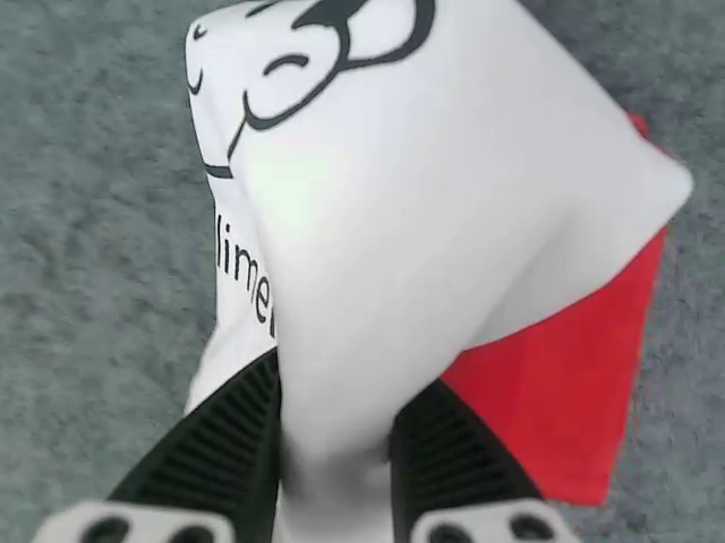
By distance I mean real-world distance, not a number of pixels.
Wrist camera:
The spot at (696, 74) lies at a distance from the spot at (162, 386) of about 33 cm.
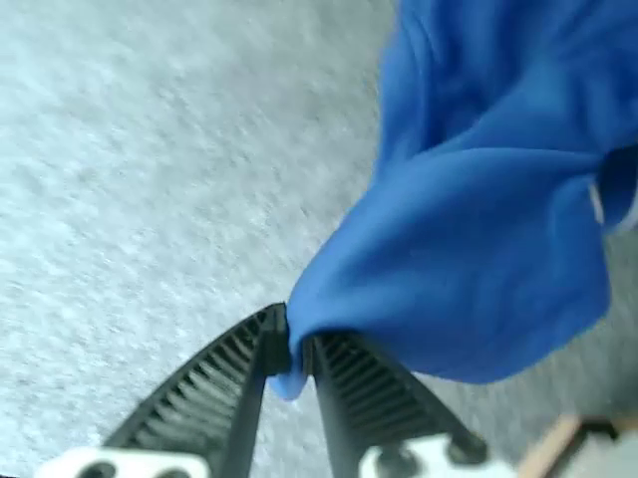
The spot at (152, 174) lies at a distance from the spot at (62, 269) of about 10 cm.
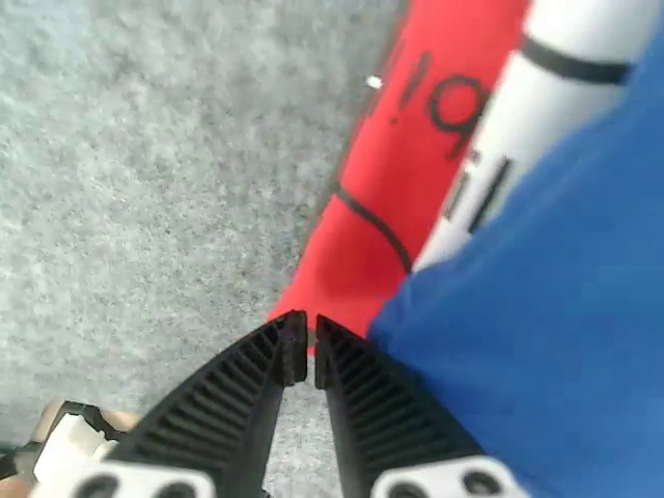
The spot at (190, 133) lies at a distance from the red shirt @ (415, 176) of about 9 cm.
